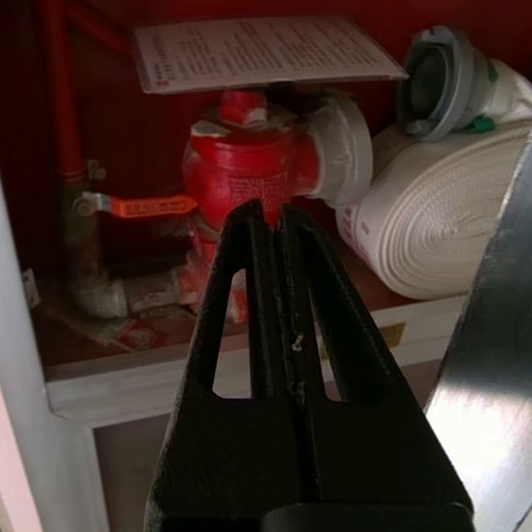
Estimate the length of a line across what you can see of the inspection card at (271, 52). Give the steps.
Actual size: about 20.4 cm
Endpoints: (134, 61), (379, 45)
Apparent size = sqrt((379 - 134)^2 + (61 - 45)^2) = 246 px
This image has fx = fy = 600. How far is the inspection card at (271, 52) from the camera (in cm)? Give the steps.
Distance = focal length * actual size / apparent size = 600 * 20.4 / 246 = 49.8 cm
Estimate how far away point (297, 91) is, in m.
0.602
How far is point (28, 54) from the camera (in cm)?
52.5
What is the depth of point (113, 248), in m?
0.653
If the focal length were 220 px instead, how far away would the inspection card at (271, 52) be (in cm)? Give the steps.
Distance = focal length * actual size / apparent size = 220 * 20.4 / 246 = 18.2 cm
